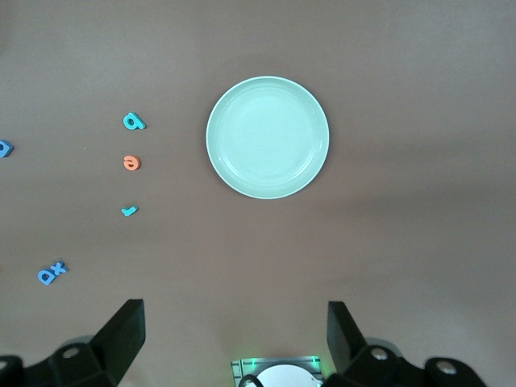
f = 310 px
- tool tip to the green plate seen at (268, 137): 39.3 cm
